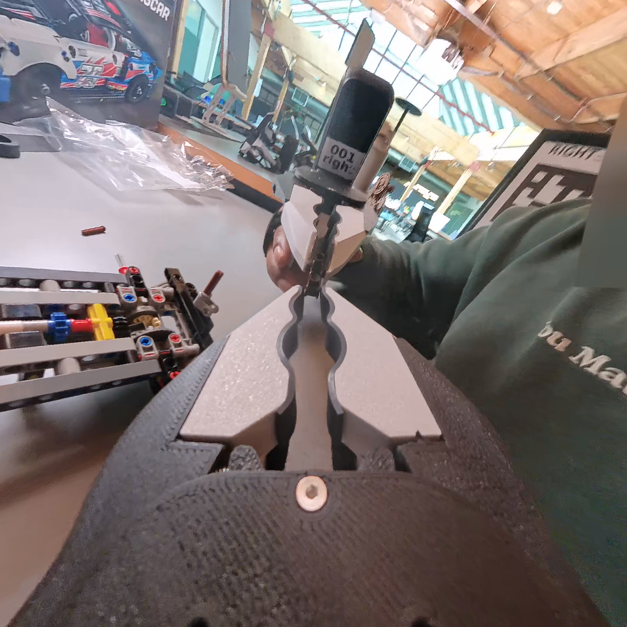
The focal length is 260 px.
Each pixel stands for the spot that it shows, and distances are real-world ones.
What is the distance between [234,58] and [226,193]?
72.6 centimetres

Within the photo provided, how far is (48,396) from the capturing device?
0.108m

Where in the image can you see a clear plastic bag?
(136, 159)

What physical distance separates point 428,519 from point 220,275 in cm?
14.6

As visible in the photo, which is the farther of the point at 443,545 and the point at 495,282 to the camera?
the point at 495,282

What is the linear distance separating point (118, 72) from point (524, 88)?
225.35 inches

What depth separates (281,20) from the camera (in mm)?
4797

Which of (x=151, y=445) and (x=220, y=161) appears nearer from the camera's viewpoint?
(x=151, y=445)

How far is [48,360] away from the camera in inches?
4.49

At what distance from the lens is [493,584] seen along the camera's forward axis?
4.0 cm

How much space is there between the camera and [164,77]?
51.2 cm

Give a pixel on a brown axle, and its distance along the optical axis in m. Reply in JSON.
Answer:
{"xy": [92, 231], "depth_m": 0.263}

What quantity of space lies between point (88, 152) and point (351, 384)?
0.508 m

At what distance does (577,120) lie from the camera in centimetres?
388.8

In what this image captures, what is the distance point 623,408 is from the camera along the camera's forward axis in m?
0.165

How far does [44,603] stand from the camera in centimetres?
4.1

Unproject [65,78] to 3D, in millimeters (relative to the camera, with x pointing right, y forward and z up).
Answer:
(-375, 398, 356)

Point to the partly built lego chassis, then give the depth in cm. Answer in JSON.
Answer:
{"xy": [102, 325], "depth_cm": 13.7}

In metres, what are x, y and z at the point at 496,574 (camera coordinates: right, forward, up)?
(0.029, 0.041, -0.041)
